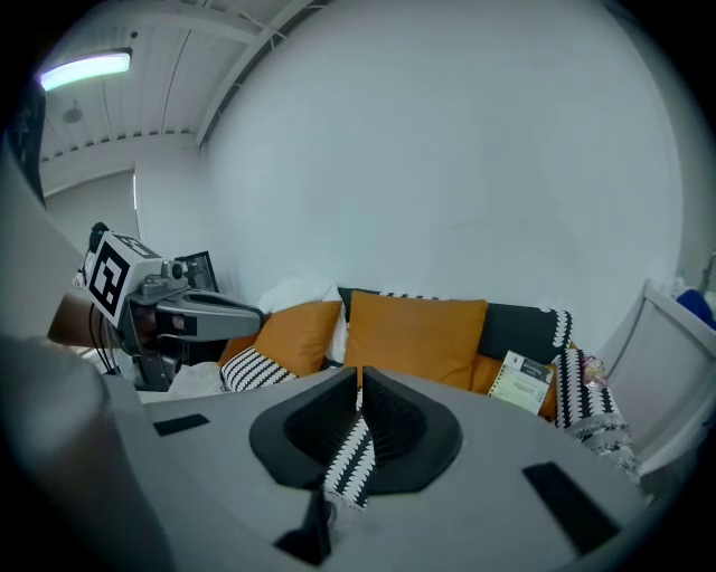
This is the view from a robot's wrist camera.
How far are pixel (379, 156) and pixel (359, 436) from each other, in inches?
Approximately 40.2 in
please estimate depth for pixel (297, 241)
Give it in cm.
Approximately 102.4 cm
